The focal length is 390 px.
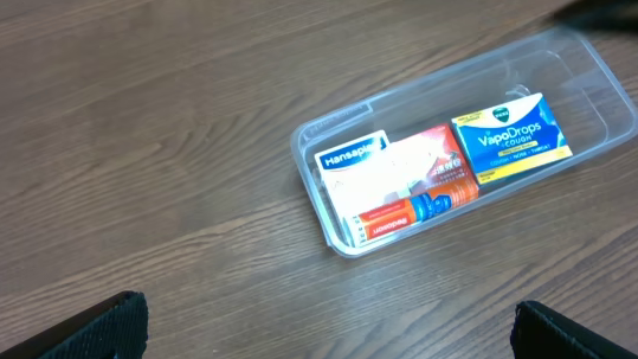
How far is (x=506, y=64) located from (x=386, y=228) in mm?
225

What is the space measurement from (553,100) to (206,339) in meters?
0.494

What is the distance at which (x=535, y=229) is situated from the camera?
426mm

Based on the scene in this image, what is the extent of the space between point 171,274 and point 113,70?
0.277 meters

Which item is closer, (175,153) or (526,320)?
(526,320)

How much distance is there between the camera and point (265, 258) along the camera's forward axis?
16.78 inches

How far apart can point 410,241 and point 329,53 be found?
0.258 meters

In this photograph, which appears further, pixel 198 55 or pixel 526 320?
pixel 198 55

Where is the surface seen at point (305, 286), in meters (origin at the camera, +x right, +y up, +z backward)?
(-0.014, -0.115, -0.417)

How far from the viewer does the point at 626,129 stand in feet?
1.171

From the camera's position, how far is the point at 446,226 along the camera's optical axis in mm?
430

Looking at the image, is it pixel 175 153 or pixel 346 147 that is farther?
pixel 175 153

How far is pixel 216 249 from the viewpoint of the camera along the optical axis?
1.414 ft

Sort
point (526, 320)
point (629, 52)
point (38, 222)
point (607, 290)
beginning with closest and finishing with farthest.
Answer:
point (526, 320), point (607, 290), point (38, 222), point (629, 52)

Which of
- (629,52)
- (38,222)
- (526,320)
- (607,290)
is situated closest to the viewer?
(526,320)

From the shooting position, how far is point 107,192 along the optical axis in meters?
0.454

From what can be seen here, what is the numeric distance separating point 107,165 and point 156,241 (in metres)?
0.115

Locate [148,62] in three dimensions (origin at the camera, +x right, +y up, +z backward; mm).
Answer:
(-222, 153, -504)

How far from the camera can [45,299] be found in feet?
1.384

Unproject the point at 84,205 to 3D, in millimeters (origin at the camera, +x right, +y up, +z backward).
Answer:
(-272, -30, -451)

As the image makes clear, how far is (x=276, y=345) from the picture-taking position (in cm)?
40.1

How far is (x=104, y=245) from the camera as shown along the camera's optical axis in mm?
436

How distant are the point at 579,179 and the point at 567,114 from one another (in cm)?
8.4
